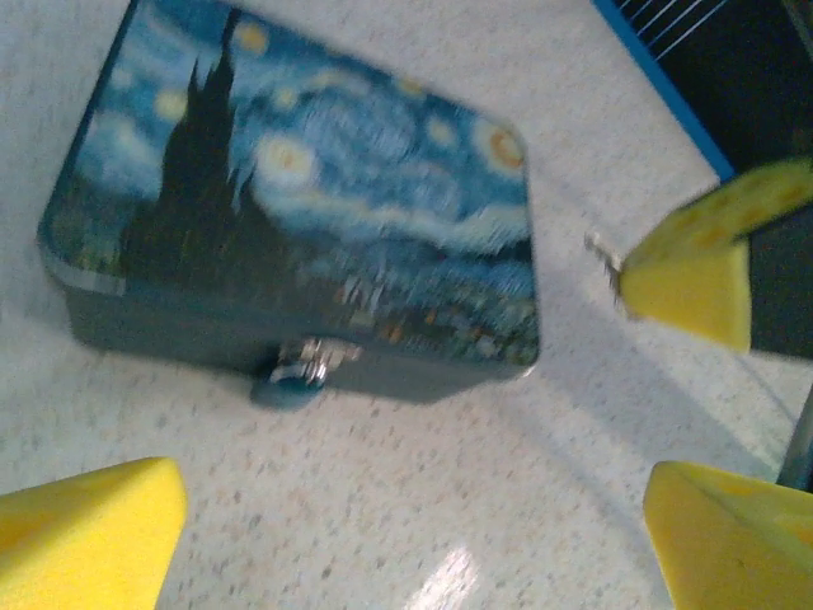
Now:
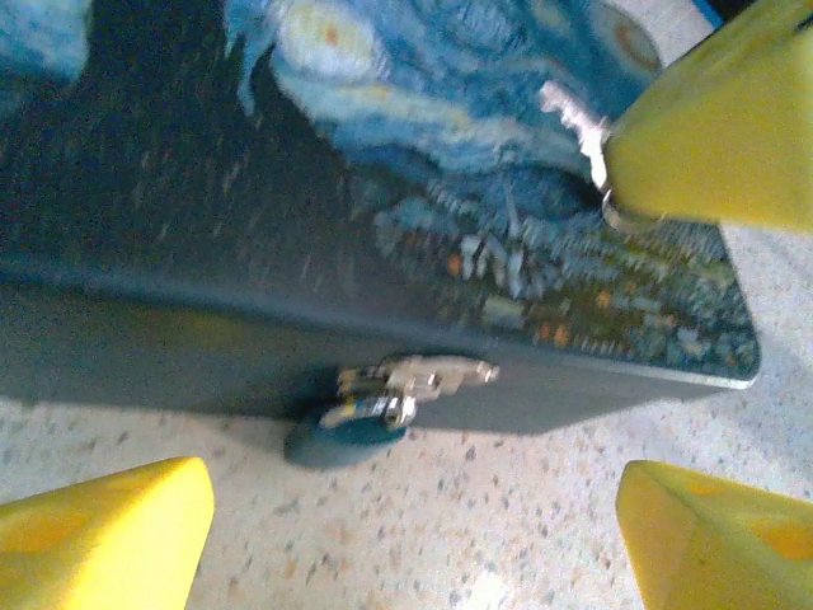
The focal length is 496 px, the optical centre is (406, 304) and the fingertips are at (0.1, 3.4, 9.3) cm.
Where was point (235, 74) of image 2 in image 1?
[231, 191]
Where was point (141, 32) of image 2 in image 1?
[187, 171]
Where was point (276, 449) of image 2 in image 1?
[245, 394]
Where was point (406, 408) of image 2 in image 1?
[319, 372]
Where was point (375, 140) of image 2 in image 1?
[304, 226]
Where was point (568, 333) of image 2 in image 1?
[400, 335]
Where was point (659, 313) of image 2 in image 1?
[468, 329]
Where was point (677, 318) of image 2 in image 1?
[480, 333]
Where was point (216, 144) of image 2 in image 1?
[219, 230]
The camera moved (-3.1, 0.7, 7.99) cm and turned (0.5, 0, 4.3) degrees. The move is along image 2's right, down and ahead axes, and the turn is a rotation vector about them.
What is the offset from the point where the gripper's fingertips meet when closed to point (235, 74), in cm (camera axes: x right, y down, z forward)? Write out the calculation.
Same point in image 1: (231, 191)
Lens distortion: small
Without the rotation = (231, 191) rotated by (-0.5, 0, -4.3) degrees = (224, 209)
Disparity in y = 209 - 74 = 135 px
Pixels from centre = 209 - 304 = -95 px
Depth = (focal length · move down - pixels from centre · move ahead) / disparity = (496 · 0.7 - (-95) · 7.99) / 135 = (347.2 - (-759.05)) / 135 = 1106.25 / 135 = 8.2 cm
Right of the camera = (x - centre x) · depth / focal length = (235 - 406) · 8.2 / 496 = -2.8 cm
Down from the camera = (y - centre y) · depth / focal length = (74 - 304) · 8.2 / 496 = -3.8 cm
Offset = (right, down, depth) - fingertips = (-2.8, -3.8, 8.2) - (0.1, 3.4, 9.3) = (-2.9, -7.2, -1.1) cm
Between the fingers? no
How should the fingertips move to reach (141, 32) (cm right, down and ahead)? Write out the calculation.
Same point in image 1: (187, 171)
Lens distortion: small
Without the rotation = (187, 171) rotated by (-0.5, 0, -4.3) degrees = (178, 192)
Disparity in y = 192 - 32 = 160 px
Pixels from centre = 192 - 304 = -112 px
Depth = (focal length · move down - pixels from centre · move ahead) / disparity = (496 · 0.7 - (-112) · 7.99) / 160 = (347.2 - (-894.88)) / 160 = 1242.08 / 160 = 7.8 cm
Right of the camera = (x - centre x) · depth / focal length = (141 - 406) · 7.8 / 496 = -4.2 cm
Down from the camera = (y - centre y) · depth / focal length = (32 - 304) · 7.8 / 496 = -4.3 cm
Offset = (right, down, depth) - fingertips = (-4.2, -4.3, 7.8) - (0.1, 3.4, 9.3) = (-4.3, -7.7, -1.5) cm
Between the fingers? no
